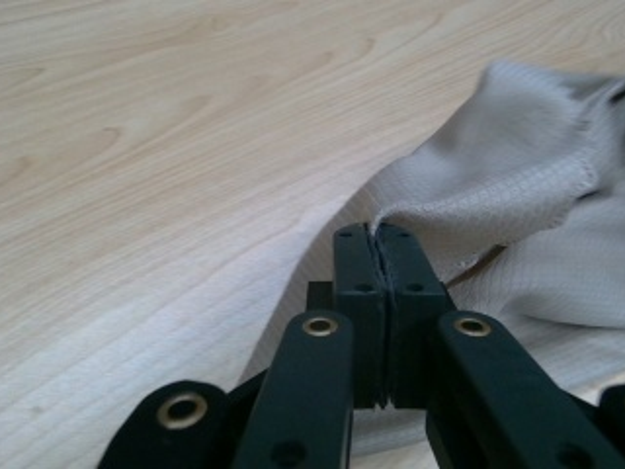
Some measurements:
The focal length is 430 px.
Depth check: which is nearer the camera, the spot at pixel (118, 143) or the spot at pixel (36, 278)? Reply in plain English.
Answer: That's the spot at pixel (36, 278).
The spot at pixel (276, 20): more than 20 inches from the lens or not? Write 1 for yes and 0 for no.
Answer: 0
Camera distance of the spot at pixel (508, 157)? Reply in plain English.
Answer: I'd say 5.5 inches.
